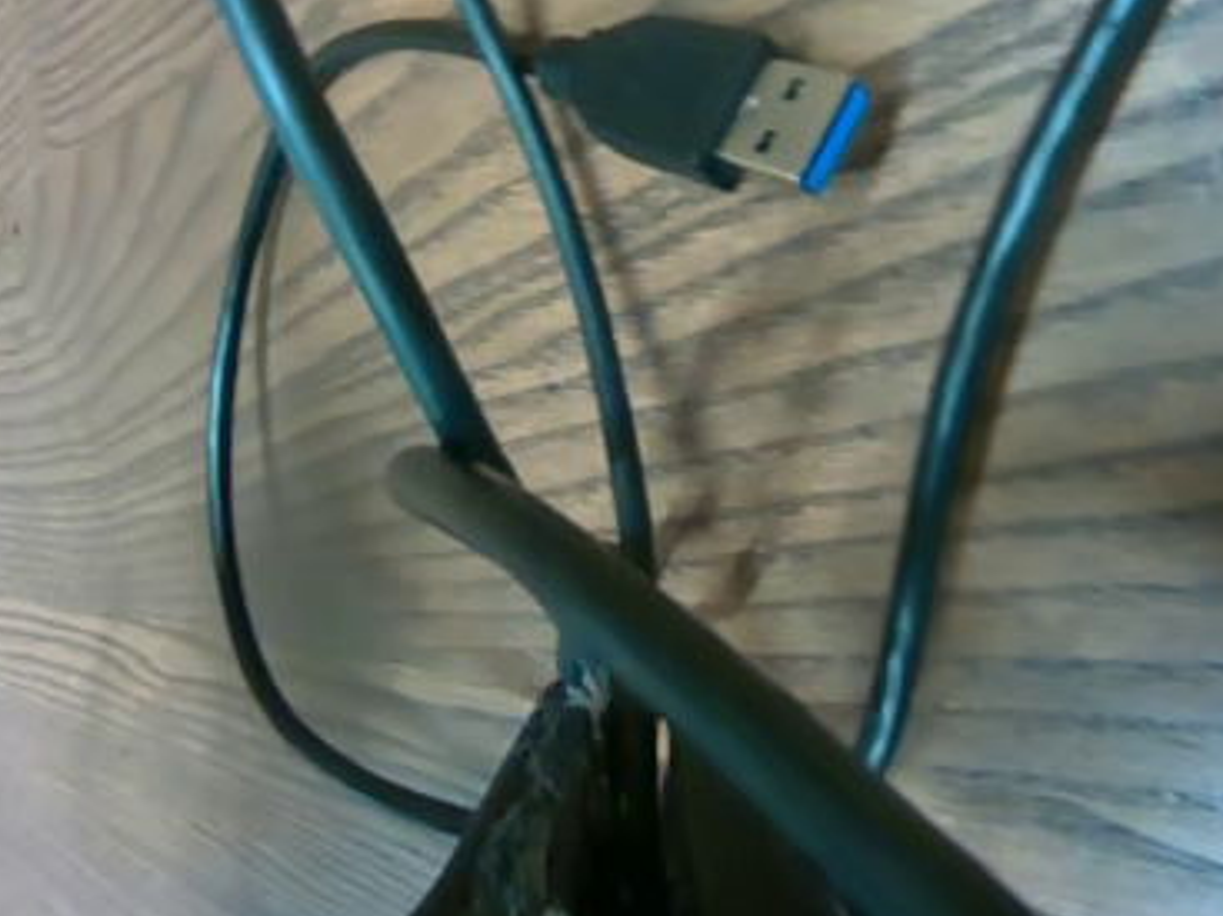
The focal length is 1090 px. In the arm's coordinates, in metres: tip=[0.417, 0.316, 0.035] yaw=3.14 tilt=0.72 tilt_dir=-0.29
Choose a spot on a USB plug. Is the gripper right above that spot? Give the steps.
USB plug: at (741, 108)
Going straight down, the gripper lands at: (883, 587)
Error right in the image ≈ -0.016 m
Error up in the image ≈ 0.054 m
Image right, in the arm's axes = (cos(yaw), sin(yaw)) = (cos(3.14), sin(3.14)) = (-1.000, 0.002)
Image up, in the arm's axes = (-sin(yaw), cos(yaw)) = (-0.002, -1.000)
Move = error right * image right + error up * image up = -0.016 * (-1.000, 0.002) + 0.054 * (-0.002, -1.000) = (0.016, -0.054) m
Target = tip + move = (0.417, 0.316) + (0.016, -0.054) = (0.433, 0.262) m
Length of the move = sqrt(0.016^2 + (-0.054)^2) = 0.056 m
Lined up (within 0.02 m)? 0.056 >= 0.02, so no
